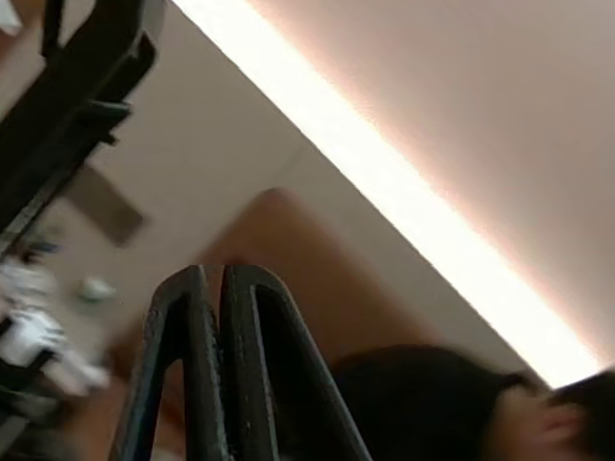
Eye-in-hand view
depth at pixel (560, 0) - 1.74m
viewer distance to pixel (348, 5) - 1.69m
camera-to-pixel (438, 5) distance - 1.71m
